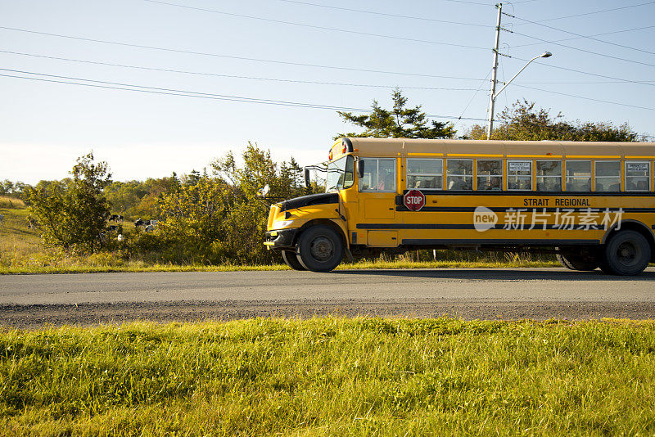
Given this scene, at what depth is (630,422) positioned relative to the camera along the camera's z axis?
3.28 metres

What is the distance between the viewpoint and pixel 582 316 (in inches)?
259

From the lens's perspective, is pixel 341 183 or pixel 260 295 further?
pixel 341 183

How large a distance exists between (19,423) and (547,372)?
157 inches

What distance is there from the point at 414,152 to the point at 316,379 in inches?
349

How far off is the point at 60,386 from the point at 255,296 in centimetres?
419

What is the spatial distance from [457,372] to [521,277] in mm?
7766

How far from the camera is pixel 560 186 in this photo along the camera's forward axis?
484 inches

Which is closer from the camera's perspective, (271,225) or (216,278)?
(216,278)

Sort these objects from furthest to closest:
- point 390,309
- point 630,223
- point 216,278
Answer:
point 630,223
point 216,278
point 390,309

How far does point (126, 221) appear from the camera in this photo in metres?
66.1

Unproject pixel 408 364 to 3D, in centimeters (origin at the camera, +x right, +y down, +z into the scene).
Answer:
(71, 129, 434)

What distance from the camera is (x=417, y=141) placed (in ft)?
40.3

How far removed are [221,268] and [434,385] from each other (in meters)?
10.4

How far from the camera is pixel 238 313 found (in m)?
6.48

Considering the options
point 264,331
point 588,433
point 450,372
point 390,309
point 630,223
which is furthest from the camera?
point 630,223

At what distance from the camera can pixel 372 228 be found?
11.9 metres

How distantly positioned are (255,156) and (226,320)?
612 inches

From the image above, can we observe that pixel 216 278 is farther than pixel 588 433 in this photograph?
Yes

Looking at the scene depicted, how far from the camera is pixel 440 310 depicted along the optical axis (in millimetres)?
6777

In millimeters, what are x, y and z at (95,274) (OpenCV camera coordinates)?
(-5433, 1313, 11508)

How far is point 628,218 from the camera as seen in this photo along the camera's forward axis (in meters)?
12.4

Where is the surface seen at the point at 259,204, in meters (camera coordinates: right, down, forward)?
(-2.69, -0.53, 19.34)
